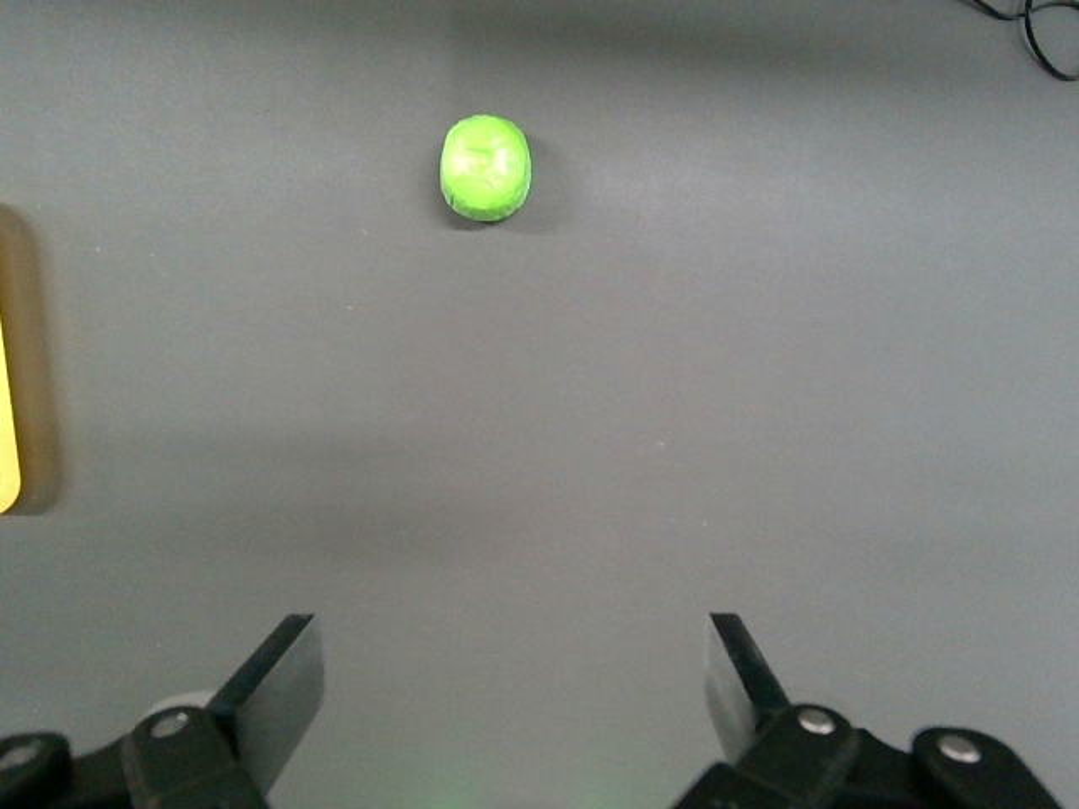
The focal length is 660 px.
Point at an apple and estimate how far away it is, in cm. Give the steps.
Position in the image: (486, 167)
Opposite edges: (485, 115), (485, 223)
Size in the image = 223 - 115 = 108 px
Actual size ~ 7.5 cm
Depth = focal length * actual size / size in the image = 660 * 7.5 / 108 = 45.8 cm
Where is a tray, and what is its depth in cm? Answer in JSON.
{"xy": [5, 423], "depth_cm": 54.1}
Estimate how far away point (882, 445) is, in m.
0.58
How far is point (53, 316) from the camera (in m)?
0.54
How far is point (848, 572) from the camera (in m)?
0.61
